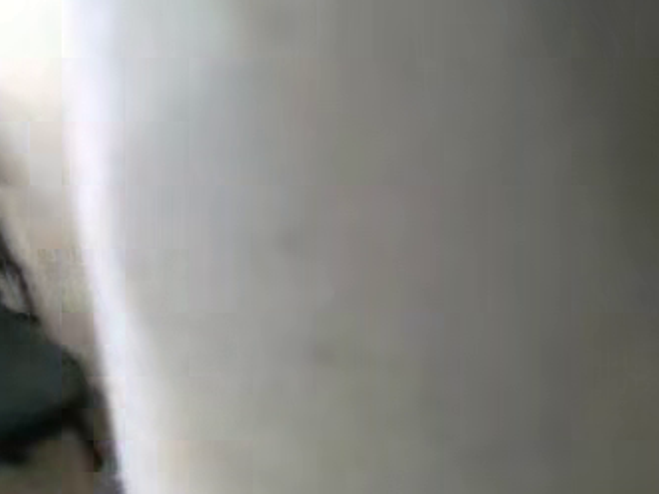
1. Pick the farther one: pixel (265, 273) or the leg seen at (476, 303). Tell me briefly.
Probably pixel (265, 273).
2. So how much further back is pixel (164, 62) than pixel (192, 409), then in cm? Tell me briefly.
About 3.1 cm.
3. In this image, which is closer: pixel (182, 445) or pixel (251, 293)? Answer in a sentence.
It looks like pixel (182, 445) is nearer.
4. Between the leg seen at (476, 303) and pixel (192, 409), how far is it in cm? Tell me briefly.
Somewhere around 2.7 cm.
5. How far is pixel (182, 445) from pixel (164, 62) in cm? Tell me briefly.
Approximately 5.1 cm.
